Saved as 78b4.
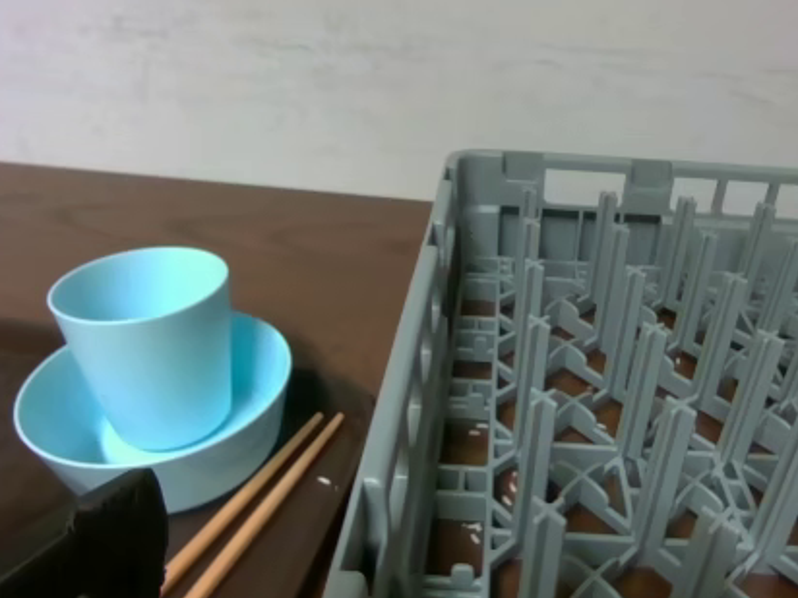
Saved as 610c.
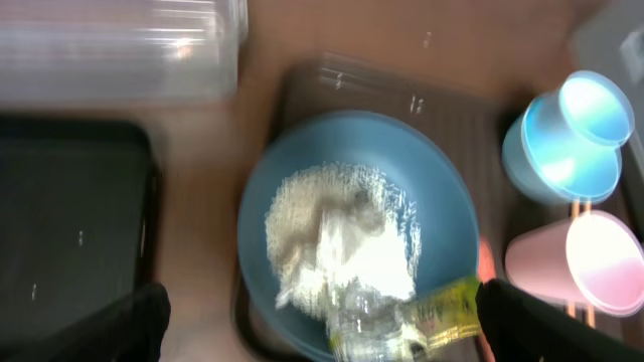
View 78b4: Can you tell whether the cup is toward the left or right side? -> left
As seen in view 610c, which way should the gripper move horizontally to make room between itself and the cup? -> left
